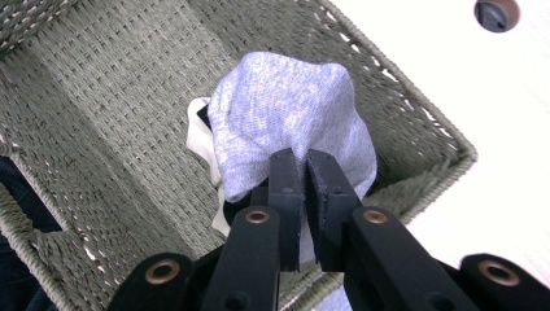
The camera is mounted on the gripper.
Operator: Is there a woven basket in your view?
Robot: Yes, there is a woven basket in view.
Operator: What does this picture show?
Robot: It shows a black gripper at a crumpled bluish-grey cloth item inside a woven basket.
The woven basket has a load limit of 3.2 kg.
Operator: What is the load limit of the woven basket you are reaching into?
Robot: 3.2 kg
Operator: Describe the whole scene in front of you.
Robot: My dark gripper fingers are reaching into a grey-green woven basket and are at a bunched piece of light bluish-grey fabric. Some white and black material shows beneath the fabric. The basket rests beside a white surface that has a round hole in it.
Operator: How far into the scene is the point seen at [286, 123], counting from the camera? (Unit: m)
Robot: approx. 0.117 m
